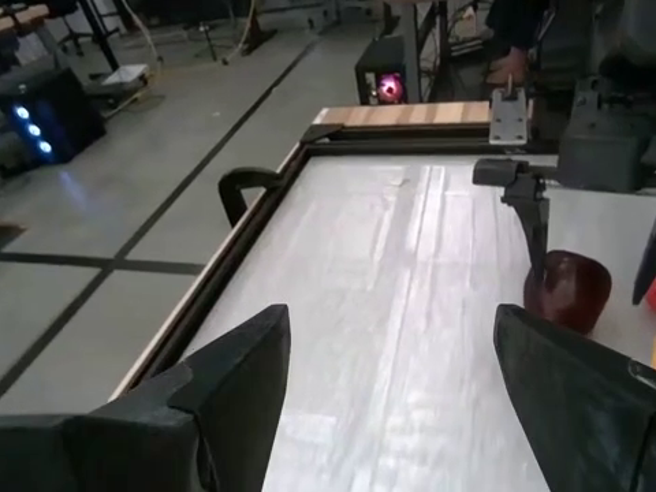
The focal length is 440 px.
What's the camera's distance to pixel (331, 104)?
A: 3.12 meters
B: 5.22 meters
C: 8.72 meters
D: 1.87 meters
A

What's the range from the camera to pixel (282, 176)?
A: 0.66 meters
B: 1.26 meters
C: 4.65 meters
D: 2.42 meters
A

How much is the distance from pixel (365, 463) to pixel (282, 176)?
A: 0.43 meters
B: 0.79 meters
C: 0.13 meters
D: 0.23 meters
A

